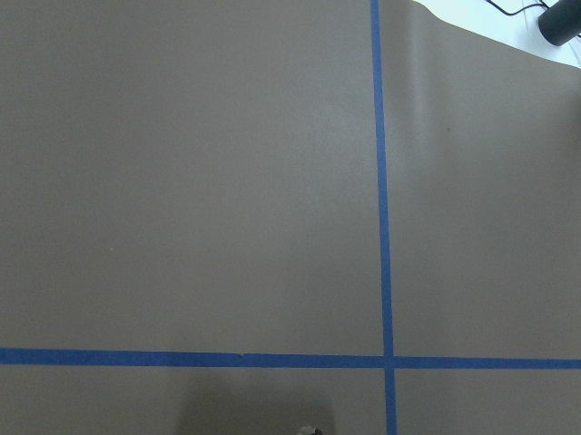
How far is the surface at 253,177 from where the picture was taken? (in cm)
Around 36.3 centimetres

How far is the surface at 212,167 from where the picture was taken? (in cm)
Around 35.1 centimetres

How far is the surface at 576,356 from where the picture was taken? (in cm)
Around 45.3 centimetres

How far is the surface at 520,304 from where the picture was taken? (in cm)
Around 44.1 centimetres

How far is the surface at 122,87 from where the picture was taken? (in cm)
Around 33.9 centimetres

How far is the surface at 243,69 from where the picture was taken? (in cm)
Around 38.7 centimetres

